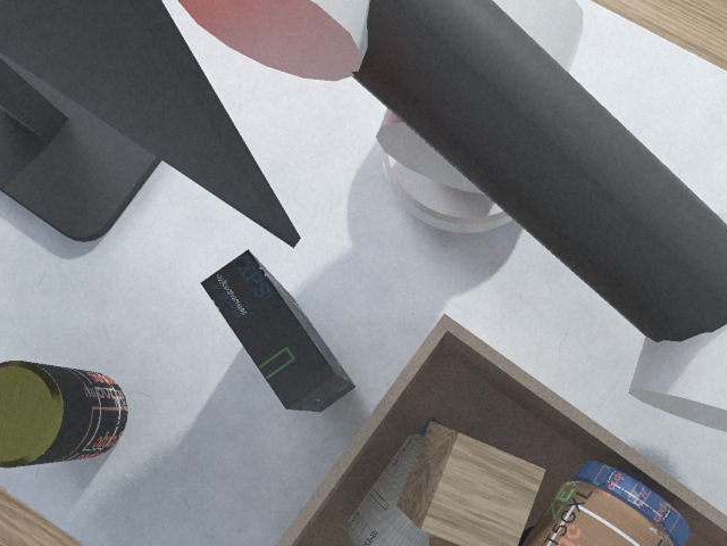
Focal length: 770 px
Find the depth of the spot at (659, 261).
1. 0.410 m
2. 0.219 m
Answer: 1.
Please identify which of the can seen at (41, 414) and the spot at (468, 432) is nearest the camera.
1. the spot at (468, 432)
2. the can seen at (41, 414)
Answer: 2.
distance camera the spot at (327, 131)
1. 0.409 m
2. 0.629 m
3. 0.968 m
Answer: 2.
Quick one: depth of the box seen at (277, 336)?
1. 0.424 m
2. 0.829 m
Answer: 1.
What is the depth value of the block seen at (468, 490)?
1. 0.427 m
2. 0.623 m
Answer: 1.
